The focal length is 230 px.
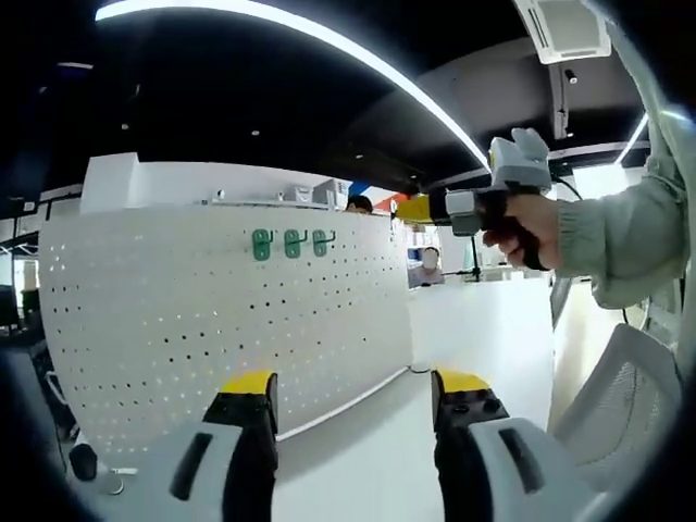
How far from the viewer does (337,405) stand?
1.221 feet

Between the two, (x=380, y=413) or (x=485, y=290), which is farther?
(x=485, y=290)

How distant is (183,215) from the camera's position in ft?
0.75

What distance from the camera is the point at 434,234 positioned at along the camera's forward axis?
15.847 ft

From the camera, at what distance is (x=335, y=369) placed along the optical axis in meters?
0.38

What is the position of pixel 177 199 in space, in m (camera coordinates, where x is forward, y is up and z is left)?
(2.017, 0.768, 2.024)

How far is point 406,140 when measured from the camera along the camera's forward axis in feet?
10.17

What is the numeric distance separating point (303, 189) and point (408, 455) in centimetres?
289.8

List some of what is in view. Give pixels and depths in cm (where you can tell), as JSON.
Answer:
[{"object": "white pegboard", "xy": [218, 326], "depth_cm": 25.3}, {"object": "white table", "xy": [371, 467]}]

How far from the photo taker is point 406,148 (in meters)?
3.32

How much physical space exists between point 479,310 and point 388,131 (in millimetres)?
2800

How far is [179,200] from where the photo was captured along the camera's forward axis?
2.04 metres

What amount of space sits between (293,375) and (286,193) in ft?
10.04

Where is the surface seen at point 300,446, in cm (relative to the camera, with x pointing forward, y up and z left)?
(27.1, -28.1, 8.1)

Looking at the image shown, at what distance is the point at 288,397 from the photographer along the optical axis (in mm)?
309

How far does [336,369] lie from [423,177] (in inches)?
190.18

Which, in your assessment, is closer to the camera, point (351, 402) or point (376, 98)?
point (351, 402)
